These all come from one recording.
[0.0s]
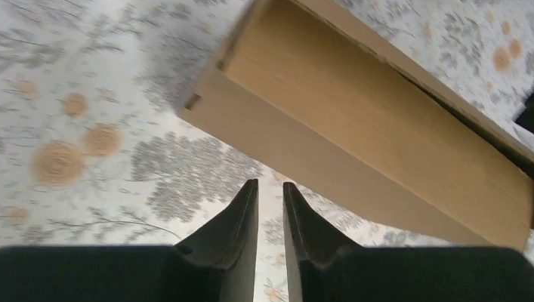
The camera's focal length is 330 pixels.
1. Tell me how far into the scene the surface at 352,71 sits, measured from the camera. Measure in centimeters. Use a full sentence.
The z-distance from the camera to the surface at 352,71 is 16.1 centimetres.
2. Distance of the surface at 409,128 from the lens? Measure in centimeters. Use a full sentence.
In camera coordinates, the surface at 409,128 has a depth of 17.7 centimetres.
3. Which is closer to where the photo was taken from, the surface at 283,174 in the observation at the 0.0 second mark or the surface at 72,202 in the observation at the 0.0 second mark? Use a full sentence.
When the surface at 283,174 in the observation at the 0.0 second mark and the surface at 72,202 in the observation at the 0.0 second mark are compared by distance to the camera, the closer is the surface at 72,202 in the observation at the 0.0 second mark.
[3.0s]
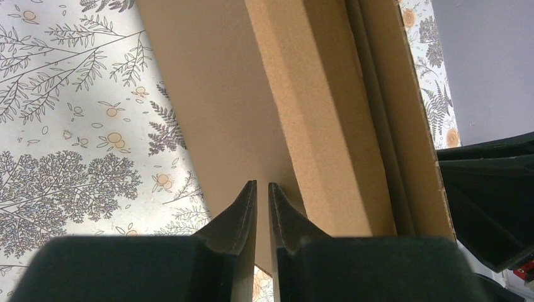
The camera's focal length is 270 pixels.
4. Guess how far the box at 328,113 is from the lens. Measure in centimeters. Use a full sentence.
Judging by eye, the box at 328,113 is 14.4 centimetres from the camera.
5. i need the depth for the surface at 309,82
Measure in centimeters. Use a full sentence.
From the viewpoint of this photo, the surface at 309,82 is 13.8 centimetres away.
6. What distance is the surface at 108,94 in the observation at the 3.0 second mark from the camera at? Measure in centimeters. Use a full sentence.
The distance from the camera to the surface at 108,94 in the observation at the 3.0 second mark is 25.2 centimetres.
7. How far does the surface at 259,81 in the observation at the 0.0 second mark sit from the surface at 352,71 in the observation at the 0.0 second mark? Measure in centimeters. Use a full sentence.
From the surface at 352,71 in the observation at the 0.0 second mark to the surface at 259,81 in the observation at the 0.0 second mark it is 4.8 centimetres.
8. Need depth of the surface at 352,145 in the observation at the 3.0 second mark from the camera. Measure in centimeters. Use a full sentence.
The estimated depth of the surface at 352,145 in the observation at the 3.0 second mark from the camera is 15.3 centimetres.
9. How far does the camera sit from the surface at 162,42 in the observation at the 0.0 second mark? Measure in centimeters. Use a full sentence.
From where the picture was taken, the surface at 162,42 in the observation at the 0.0 second mark is about 32.3 centimetres away.
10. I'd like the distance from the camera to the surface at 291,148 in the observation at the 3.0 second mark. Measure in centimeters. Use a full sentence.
The z-distance from the camera to the surface at 291,148 in the observation at the 3.0 second mark is 12.8 centimetres.
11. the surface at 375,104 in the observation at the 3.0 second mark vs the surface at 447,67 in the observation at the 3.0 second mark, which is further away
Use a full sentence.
Between the surface at 375,104 in the observation at the 3.0 second mark and the surface at 447,67 in the observation at the 3.0 second mark, the more distant from the lens is the surface at 447,67 in the observation at the 3.0 second mark.
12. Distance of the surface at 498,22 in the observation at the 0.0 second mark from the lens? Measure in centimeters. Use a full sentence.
The depth of the surface at 498,22 in the observation at the 0.0 second mark is 49.4 centimetres.
